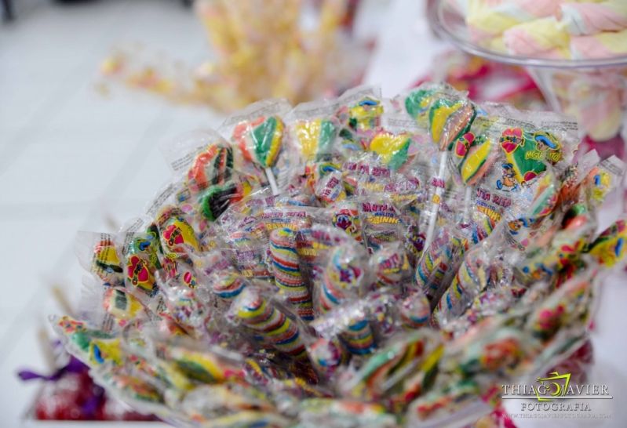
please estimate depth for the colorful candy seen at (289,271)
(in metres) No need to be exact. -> 0.53 m.
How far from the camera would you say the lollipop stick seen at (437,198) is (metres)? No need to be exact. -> 0.55 m.
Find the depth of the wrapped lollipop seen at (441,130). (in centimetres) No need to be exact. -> 56 cm.
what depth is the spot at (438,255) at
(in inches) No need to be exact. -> 21 in.
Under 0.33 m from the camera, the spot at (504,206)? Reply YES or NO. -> NO.
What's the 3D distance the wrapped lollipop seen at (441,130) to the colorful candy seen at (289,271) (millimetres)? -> 130 mm.
